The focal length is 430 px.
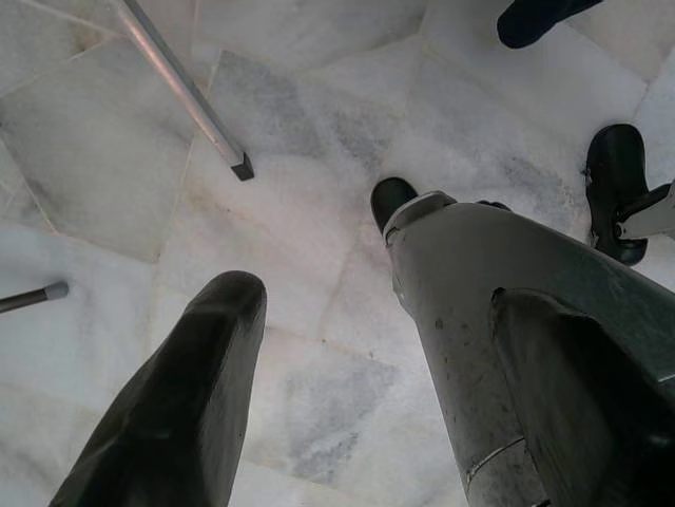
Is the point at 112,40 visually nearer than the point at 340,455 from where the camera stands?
Yes

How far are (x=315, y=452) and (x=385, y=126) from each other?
0.534m

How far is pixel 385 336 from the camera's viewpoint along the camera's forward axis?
666 millimetres

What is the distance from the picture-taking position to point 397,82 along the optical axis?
1.956 ft

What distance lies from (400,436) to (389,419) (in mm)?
35

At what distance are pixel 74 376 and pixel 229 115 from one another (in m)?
0.512

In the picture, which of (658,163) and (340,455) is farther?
(340,455)

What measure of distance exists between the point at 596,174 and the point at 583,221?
0.068 m

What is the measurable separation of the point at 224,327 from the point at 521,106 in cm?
62.7

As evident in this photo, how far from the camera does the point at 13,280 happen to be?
692mm

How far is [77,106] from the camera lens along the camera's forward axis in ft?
2.061

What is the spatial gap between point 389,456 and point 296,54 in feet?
2.098

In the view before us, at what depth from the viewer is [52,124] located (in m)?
0.637

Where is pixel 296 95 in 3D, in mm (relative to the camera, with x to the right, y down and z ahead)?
(-64, -225, 606)

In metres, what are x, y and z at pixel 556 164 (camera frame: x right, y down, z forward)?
(0.304, -0.128, 0.607)

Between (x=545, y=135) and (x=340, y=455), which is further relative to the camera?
(x=340, y=455)

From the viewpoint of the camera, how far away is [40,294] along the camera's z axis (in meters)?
0.659

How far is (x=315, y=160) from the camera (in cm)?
62.2

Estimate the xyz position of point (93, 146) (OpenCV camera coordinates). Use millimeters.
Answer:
(-373, -163, 639)

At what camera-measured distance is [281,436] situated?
2.341 feet

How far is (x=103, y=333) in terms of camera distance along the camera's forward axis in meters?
0.702
